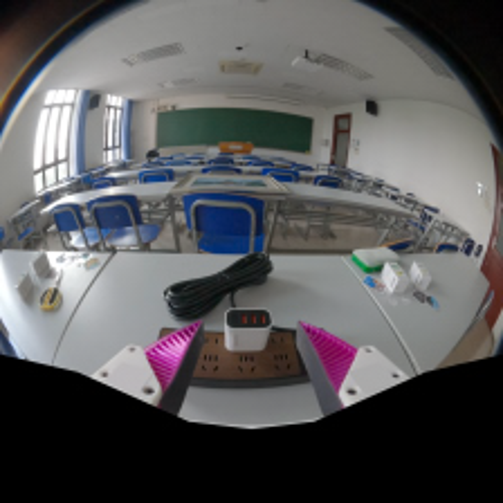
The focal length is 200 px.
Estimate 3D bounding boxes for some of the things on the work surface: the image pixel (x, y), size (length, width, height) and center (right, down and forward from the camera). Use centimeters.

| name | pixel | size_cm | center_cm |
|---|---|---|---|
| coiled black cable | [194, 297] | [19.1, 5.8, 4.8] | [-5.0, 6.1, 32.7] |

